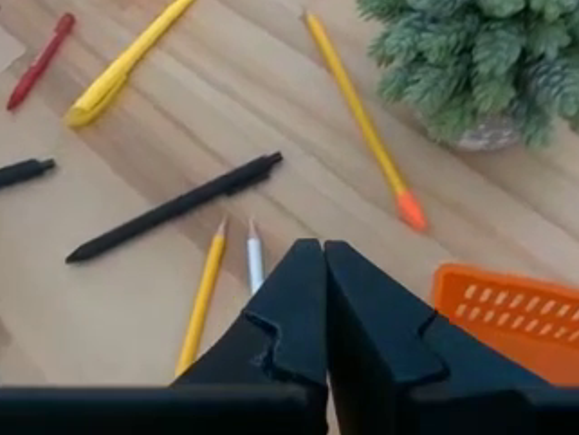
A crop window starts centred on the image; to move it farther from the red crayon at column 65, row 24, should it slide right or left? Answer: right
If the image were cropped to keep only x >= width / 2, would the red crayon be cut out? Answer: yes
